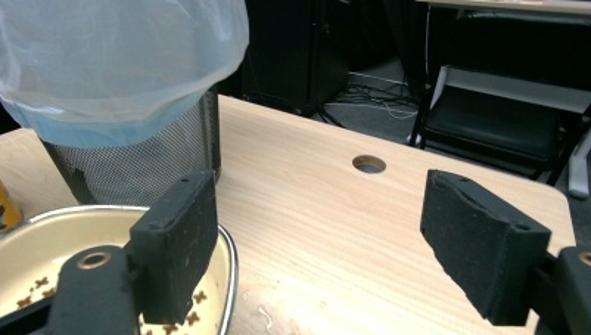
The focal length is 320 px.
the bowl at pixel x=46, y=257 camera range ... 187 mm
point-to-point distance pixel x=33, y=295–the bowl at pixel x=46, y=257 ... 22 mm
pixel x=323, y=98 depth (from camera) ... 2063 mm
sensor-to-pixel x=121, y=323 distance ... 48 mm
true distance pixel x=121, y=323 to pixel x=103, y=121 ... 252 mm
pixel x=323, y=98 distance from pixel x=187, y=211 ... 2050 mm
